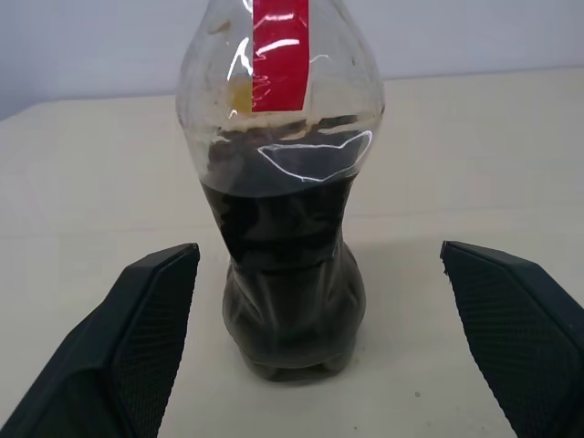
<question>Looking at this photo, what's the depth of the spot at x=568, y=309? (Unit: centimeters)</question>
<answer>~6.3 centimeters.</answer>
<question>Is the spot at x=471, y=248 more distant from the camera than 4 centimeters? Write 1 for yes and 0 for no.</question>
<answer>1</answer>
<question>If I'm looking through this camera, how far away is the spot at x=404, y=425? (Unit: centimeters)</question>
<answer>~12.3 centimeters.</answer>
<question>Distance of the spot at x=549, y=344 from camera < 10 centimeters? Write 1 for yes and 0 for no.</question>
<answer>1</answer>
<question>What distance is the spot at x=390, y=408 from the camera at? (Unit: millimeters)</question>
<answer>~130 millimeters.</answer>
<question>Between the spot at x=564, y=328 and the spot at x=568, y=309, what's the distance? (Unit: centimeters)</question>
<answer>~0.5 centimeters.</answer>
